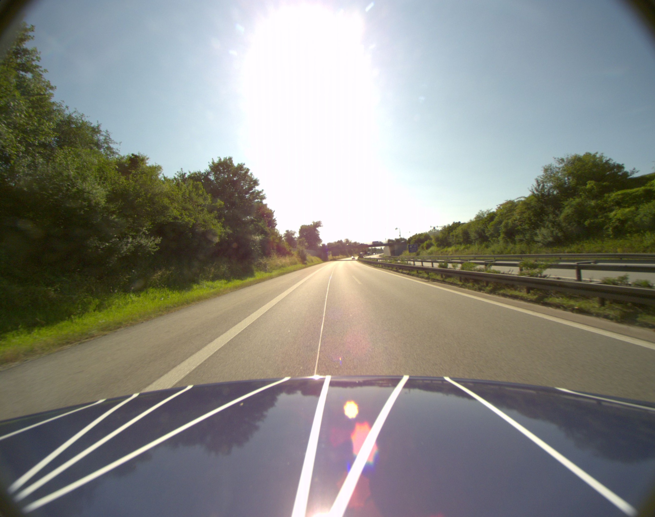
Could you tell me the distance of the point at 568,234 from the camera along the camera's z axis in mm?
23072

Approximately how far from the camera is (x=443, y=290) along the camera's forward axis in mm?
11047

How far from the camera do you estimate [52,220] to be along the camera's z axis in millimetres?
8272

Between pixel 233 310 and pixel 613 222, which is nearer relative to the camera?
pixel 233 310

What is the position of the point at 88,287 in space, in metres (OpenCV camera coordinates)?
(-9.27, 1.03, 8.87)

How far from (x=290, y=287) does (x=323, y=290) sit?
2551mm

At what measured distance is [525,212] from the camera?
29407mm

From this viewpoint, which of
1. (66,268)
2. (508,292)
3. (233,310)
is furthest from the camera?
(66,268)

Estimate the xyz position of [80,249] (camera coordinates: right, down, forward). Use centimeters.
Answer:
(-1015, -49, 940)

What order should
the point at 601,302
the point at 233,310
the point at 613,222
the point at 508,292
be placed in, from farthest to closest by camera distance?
1. the point at 613,222
2. the point at 508,292
3. the point at 233,310
4. the point at 601,302

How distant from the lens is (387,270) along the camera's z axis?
25513mm

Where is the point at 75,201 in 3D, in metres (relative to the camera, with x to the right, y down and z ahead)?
(-9.02, -2.12, 8.18)

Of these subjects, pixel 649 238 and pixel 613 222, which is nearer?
pixel 649 238

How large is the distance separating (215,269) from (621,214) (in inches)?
1320

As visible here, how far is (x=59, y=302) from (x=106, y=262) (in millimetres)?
3150

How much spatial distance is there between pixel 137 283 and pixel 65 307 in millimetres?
3534

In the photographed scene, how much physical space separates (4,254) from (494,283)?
17632mm

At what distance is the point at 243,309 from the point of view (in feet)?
25.4

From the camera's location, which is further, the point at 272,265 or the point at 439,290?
the point at 272,265

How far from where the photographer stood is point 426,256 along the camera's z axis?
1937 inches

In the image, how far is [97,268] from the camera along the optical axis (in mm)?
9629

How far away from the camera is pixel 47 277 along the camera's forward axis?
319 inches

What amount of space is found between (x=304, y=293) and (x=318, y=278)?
25.7 ft
